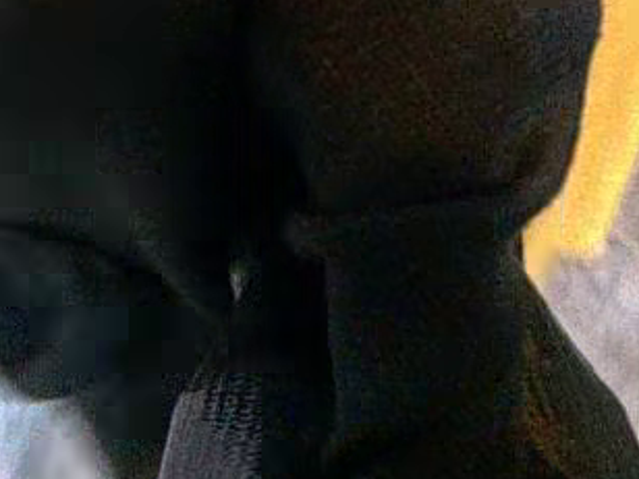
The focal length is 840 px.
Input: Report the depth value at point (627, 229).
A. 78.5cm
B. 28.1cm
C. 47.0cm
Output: A
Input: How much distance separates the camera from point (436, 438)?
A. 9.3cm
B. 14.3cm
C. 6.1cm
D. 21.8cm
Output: C
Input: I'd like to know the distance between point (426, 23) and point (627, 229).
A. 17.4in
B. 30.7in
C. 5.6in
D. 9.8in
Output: B
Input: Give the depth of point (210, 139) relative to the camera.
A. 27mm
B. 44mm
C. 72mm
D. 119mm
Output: C
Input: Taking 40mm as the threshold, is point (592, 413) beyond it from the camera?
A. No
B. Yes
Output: B
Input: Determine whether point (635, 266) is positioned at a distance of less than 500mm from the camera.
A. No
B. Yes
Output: A
